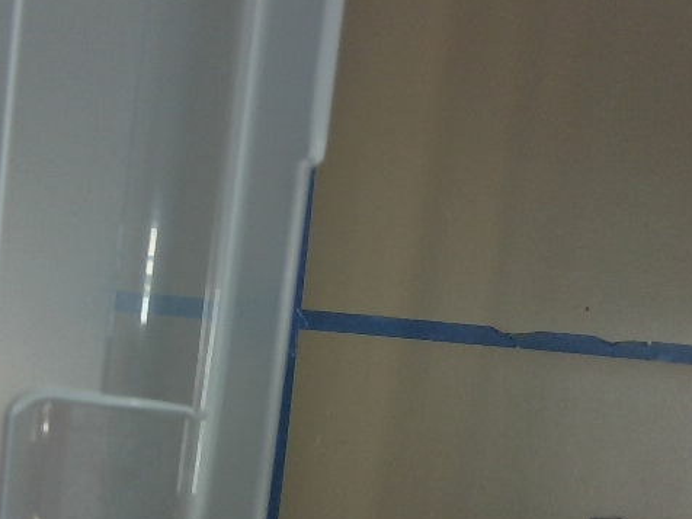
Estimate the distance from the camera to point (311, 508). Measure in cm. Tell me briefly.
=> About 33.6 centimetres from the camera.
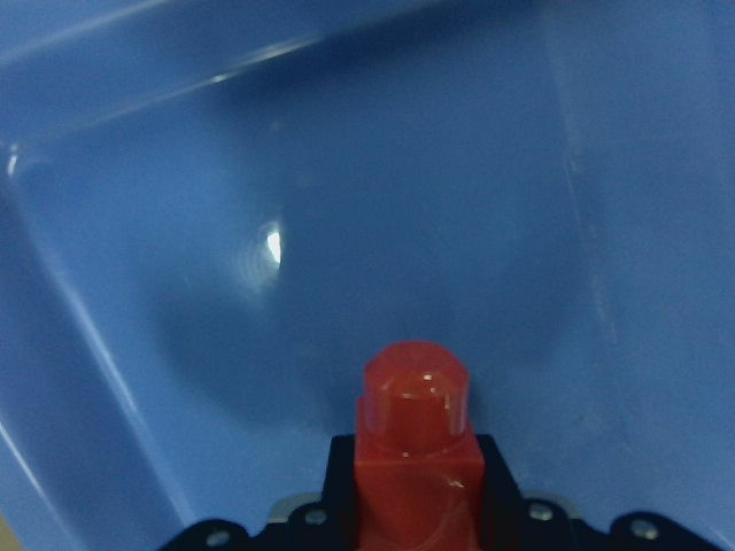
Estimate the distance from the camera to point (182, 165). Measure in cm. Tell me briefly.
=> About 14.1 centimetres from the camera.
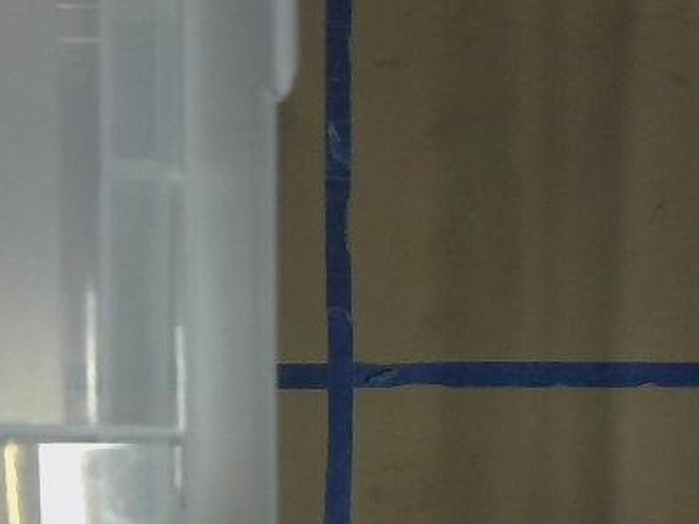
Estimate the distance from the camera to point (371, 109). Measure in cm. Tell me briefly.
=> About 31.5 centimetres from the camera.
